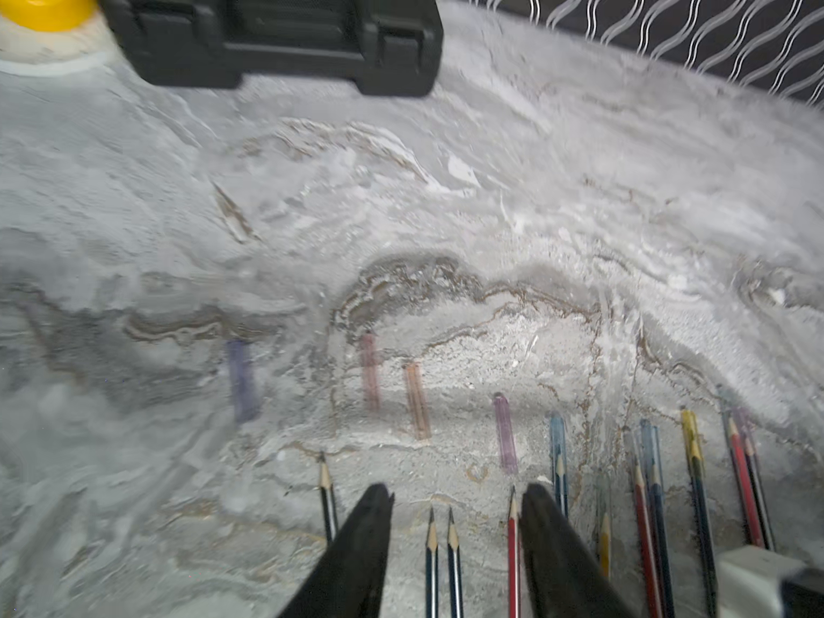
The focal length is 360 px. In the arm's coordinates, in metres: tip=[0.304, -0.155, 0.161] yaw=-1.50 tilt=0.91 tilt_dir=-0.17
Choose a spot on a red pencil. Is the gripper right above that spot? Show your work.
Red pencil: pixel (514, 598)
Where the gripper would land: (391, 489)
Error right in the image ~ 0.078 m
Error up in the image ~ -0.058 m
Image right, in the arm's axes = (cos(yaw), sin(yaw)) = (cos(-1.50), sin(-1.50)) = (0.071, -0.997)
Image up, in the arm's axes = (-sin(yaw), cos(yaw)) = (0.997, 0.071)
Move = error right * image right + error up * image up = 0.078 * (0.071, -0.997) + (-0.058) * (0.997, 0.071) = (-0.052, -0.082) m
New position = tip + move = (0.304, -0.155) + (-0.052, -0.082) = (0.252, -0.237) m
Length of the move = sqrt((-0.052)**2 + (-0.082)**2) = 0.097 m
Lined up (within 0.02 m)? 0.097 >= 0.02, so no
